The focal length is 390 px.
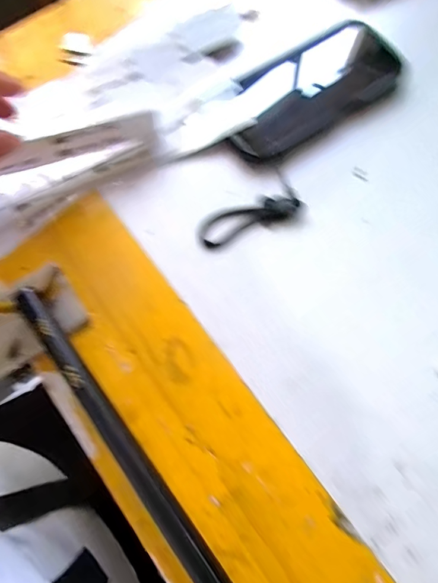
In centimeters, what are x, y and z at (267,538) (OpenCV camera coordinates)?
(3.1, 15.7, 24.4)

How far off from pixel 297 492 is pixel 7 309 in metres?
0.228

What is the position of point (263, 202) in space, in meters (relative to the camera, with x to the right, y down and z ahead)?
(0.036, -0.071, 0.309)

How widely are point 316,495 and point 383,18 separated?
1.428 feet

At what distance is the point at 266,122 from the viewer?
32.0 centimetres

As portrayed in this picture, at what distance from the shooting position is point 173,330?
0.923 feet

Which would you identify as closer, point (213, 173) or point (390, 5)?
point (213, 173)

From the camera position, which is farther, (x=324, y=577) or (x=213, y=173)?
(x=213, y=173)

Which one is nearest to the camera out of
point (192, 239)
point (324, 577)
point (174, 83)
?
point (324, 577)

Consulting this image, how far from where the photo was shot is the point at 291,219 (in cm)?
30.3

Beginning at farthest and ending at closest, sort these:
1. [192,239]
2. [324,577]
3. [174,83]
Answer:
[174,83] → [192,239] → [324,577]

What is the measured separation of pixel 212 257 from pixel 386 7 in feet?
1.025

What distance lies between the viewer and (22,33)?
372 millimetres

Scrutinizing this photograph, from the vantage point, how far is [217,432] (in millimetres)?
261

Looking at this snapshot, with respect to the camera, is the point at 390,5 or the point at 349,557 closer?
the point at 349,557

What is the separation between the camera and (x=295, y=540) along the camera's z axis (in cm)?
24.4

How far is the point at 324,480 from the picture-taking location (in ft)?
0.833

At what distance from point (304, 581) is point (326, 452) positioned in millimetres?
76

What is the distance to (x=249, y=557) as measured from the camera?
9.51 inches

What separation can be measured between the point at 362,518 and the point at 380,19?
44.1 cm

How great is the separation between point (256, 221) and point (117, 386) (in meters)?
0.162

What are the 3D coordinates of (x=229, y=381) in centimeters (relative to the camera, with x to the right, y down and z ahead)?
(0.7, 6.3, 27.0)

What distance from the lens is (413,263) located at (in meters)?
0.304
